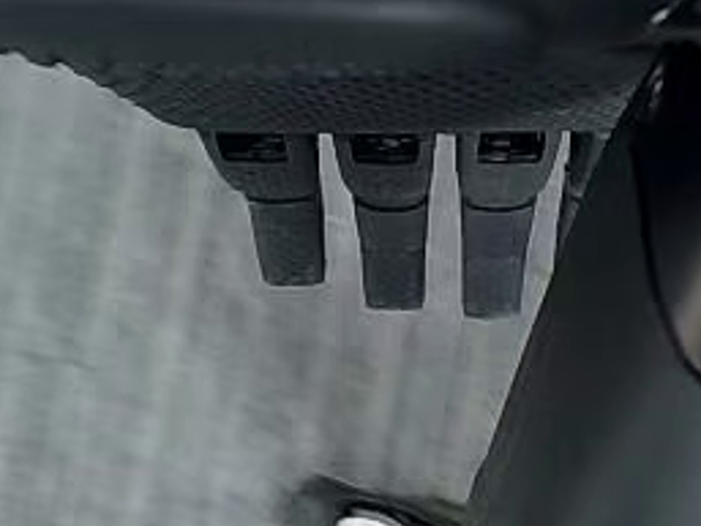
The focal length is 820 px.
**what is distance of point 383,230 to the camera
I need it in mm. No need to be exact. Tell me briefly.**
The distance from the camera to point 383,230 is 182 millimeters.

**Point 91,230 — depth? I need it in mm. No need to be exact. Answer in a sentence.**
The distance from the camera to point 91,230 comes out to 621 millimeters.

**Check whether the distance from the camera to point 454,369 exceeds 400 millimeters. True or false?**
true

